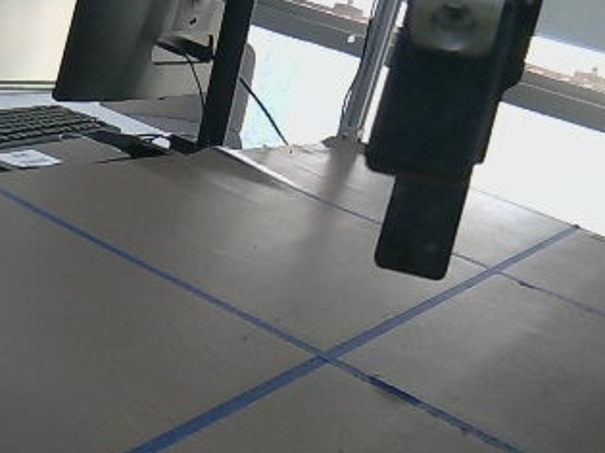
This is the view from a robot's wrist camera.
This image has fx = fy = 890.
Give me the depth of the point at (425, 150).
Approx. 21.6 centimeters.

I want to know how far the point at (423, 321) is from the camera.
Approx. 79.5 centimeters.

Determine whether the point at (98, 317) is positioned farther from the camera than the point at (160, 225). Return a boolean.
False

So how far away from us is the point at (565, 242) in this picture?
Approx. 121.3 centimeters.

